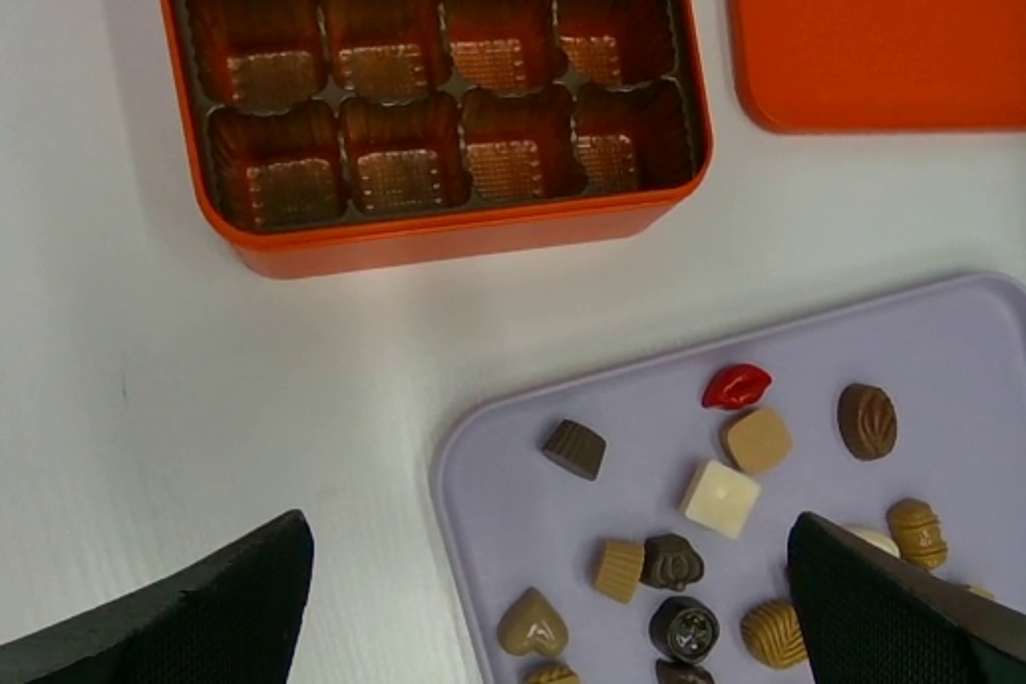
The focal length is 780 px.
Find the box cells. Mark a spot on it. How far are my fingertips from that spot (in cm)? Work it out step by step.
Where the fingertips would meet: pixel (549, 535), depth ≈ 14.9 cm
Box cells: pixel (434, 108), depth ≈ 30.1 cm
Forward = object depth - fingertip depth = 30.1 - 14.9 = 15.2 cm
Right of the fingertips ≈ -4.8 cm
Down from the fingertips ≈ -14.7 cm
Total distance = sqrt(forward^2 + right^2 + down^2) = sqrt(15.2^2 + (-4.8)^2 + (-14.7)^2) = 21.7 cm
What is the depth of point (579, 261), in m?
0.34
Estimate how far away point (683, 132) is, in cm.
30.1
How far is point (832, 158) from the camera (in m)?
0.37
